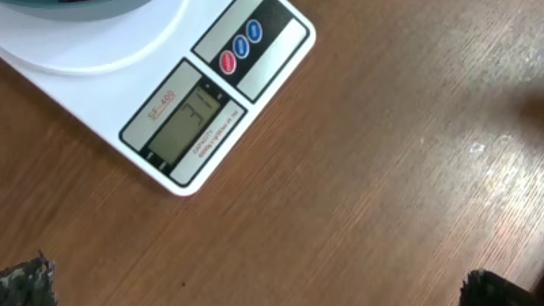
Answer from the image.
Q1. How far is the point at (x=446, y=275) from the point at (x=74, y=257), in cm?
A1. 26.4 cm

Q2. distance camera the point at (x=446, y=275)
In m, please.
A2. 0.333 m

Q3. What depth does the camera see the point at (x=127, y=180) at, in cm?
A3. 29.9 cm

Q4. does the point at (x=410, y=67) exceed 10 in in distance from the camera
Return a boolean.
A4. True

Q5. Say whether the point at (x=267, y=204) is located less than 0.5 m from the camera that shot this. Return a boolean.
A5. True

